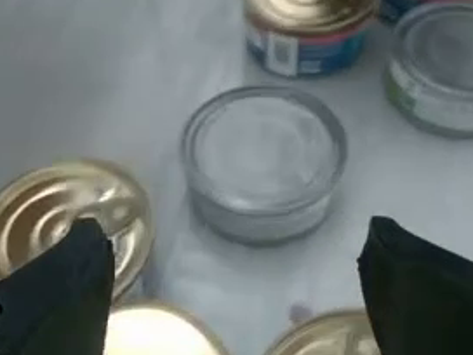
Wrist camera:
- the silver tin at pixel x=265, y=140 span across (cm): 8
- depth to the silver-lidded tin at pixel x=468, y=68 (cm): 32
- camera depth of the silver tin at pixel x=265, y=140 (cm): 30
